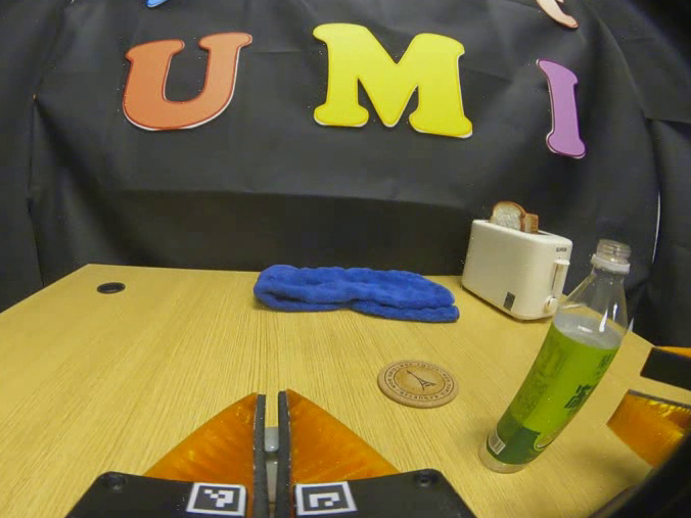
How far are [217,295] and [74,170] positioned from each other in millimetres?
502

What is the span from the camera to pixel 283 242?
2.066 ft

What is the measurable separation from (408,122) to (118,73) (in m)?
0.67

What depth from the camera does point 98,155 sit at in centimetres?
52.8

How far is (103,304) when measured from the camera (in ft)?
1.31

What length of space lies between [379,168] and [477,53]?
429 millimetres

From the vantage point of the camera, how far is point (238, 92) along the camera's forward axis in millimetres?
567

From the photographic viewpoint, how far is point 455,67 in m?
0.58

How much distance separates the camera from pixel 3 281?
438 millimetres

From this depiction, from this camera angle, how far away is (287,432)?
10.5cm

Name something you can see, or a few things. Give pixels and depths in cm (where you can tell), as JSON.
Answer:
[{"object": "bottle", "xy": [557, 377]}, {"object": "round coaster", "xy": [418, 383], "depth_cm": 31.5}]

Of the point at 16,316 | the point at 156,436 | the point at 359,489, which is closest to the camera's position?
the point at 359,489

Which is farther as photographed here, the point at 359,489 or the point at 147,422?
the point at 147,422

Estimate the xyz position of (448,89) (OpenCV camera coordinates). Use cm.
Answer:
(24.3, -40.0, 58.9)

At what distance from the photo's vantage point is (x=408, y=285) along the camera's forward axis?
1.802ft

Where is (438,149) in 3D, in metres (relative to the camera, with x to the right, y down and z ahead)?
(0.198, -0.247, 0.616)

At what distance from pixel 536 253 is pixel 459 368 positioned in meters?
0.24

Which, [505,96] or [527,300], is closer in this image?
[527,300]
